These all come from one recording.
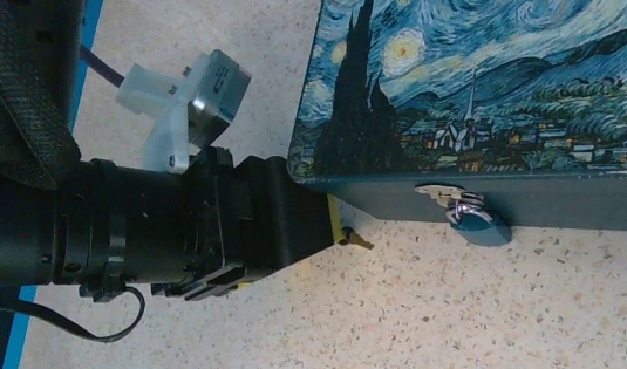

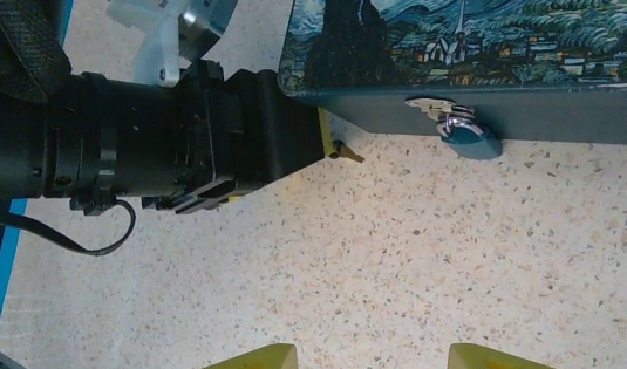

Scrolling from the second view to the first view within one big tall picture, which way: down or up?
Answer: Up.
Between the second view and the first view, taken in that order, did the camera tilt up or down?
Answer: Up.
